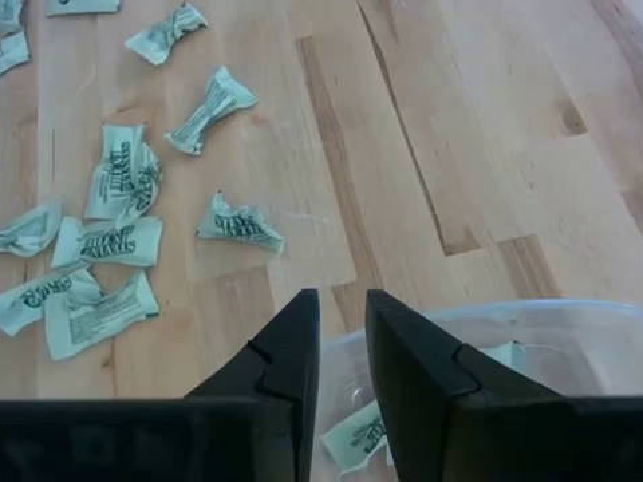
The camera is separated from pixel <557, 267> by 20.3 cm.
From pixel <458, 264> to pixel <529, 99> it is 9.9 cm.
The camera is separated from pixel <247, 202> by 23.7 cm.
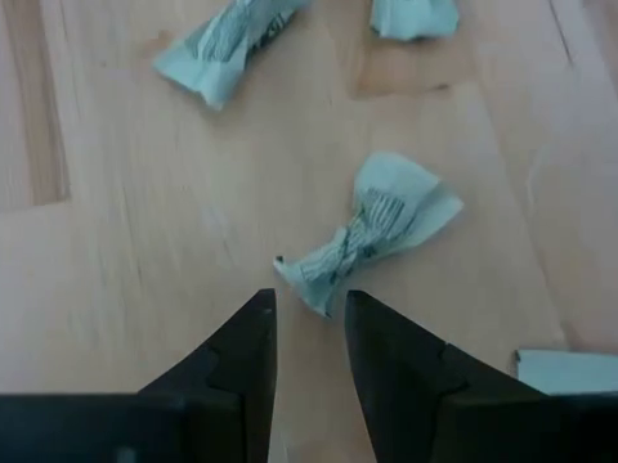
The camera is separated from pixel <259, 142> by 12.4 cm.
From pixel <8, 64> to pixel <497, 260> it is 15.8 cm.
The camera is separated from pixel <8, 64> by 11.7 cm.
